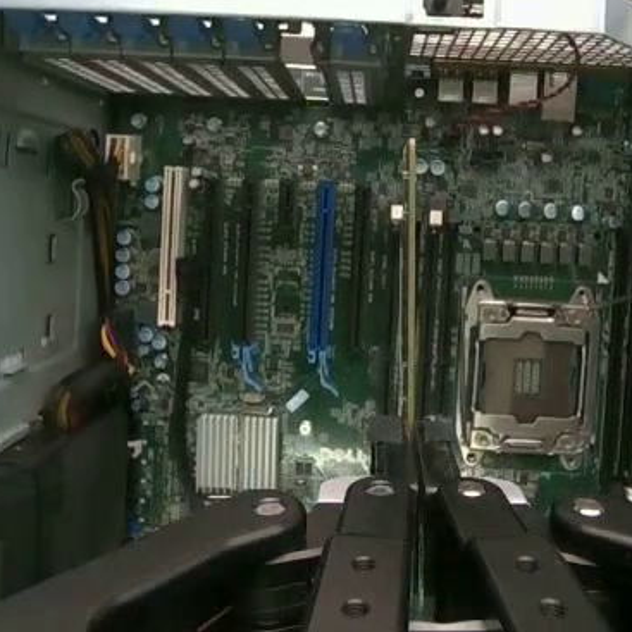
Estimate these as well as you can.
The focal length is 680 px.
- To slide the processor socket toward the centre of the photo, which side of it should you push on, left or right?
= right
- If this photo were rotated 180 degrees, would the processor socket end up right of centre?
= no
